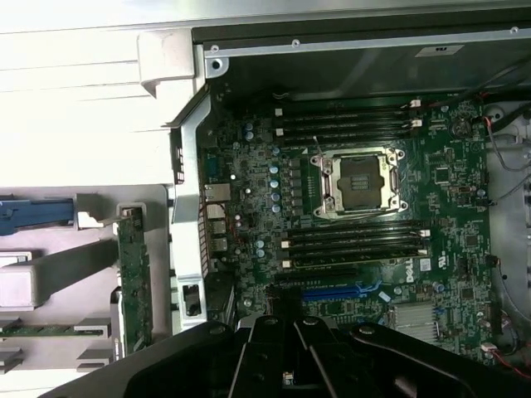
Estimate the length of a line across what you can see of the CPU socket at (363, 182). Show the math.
Physical size ≈ 8.4 cm
Edge pixels: (321, 186), (399, 180)
Size in pixels = sqrt((399 - 321)^2 + (186 - 180)^2) = 78 px
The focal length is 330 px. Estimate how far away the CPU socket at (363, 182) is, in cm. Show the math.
Depth = focal length * physical size / size in pixels = 330 * 8.4 / 78 = 35.5 cm
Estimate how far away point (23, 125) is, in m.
0.37
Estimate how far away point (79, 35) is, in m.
0.36
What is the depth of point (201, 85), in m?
0.20
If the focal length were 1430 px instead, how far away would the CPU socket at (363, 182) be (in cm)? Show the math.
Depth = focal length * physical size / size in pixels = 1430 * 8.4 / 78 = 154.0 cm
